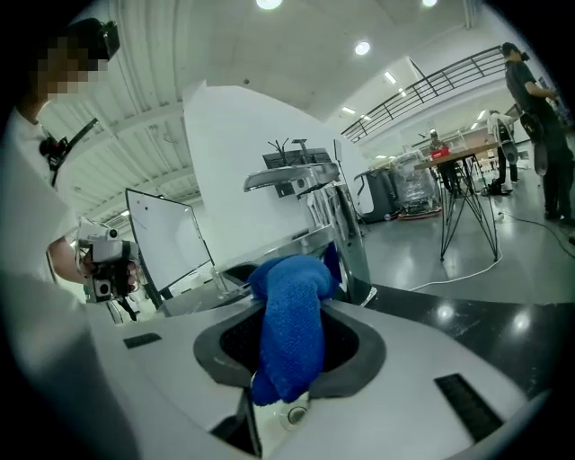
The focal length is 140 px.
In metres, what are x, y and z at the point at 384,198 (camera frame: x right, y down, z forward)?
(1.780, -0.653, 2.218)

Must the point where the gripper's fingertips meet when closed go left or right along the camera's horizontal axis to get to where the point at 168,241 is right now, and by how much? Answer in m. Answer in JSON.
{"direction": "left", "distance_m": 1.220}

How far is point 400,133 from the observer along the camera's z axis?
10.864ft

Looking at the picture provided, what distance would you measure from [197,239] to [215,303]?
182.5 cm

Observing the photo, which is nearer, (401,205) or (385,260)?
(385,260)

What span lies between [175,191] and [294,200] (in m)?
3.349

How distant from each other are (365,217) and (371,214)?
0.161 m

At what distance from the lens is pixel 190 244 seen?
4.922 ft

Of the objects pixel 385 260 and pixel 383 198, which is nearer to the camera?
pixel 385 260

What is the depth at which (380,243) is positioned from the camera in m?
1.535

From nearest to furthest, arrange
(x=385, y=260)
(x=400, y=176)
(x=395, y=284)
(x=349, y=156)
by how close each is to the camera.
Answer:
1. (x=395, y=284)
2. (x=385, y=260)
3. (x=400, y=176)
4. (x=349, y=156)

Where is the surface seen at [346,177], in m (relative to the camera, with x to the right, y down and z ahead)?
(1.201, -1.189, 2.680)

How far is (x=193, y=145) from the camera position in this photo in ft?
2.576

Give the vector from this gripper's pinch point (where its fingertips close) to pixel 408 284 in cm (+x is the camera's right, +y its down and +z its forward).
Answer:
(82.6, 30.6, 62.8)

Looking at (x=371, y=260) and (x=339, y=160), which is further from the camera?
(x=339, y=160)

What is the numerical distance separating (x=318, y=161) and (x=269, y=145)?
0.820m

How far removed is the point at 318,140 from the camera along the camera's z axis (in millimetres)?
2479

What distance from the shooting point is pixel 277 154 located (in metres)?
1.870

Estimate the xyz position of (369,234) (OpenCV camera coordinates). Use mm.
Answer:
(1259, 35, 1980)

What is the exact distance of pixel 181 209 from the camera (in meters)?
1.491

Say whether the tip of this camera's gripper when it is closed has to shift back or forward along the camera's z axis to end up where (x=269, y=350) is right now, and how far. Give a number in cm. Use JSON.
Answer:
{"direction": "back", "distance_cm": 3.5}

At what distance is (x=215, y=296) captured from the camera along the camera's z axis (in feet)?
1.067

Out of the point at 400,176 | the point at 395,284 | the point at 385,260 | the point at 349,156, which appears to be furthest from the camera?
the point at 349,156

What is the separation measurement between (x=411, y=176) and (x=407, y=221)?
717mm

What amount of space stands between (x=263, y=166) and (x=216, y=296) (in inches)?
74.65

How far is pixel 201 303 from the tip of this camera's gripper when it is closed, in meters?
0.335

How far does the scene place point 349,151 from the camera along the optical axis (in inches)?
117.06
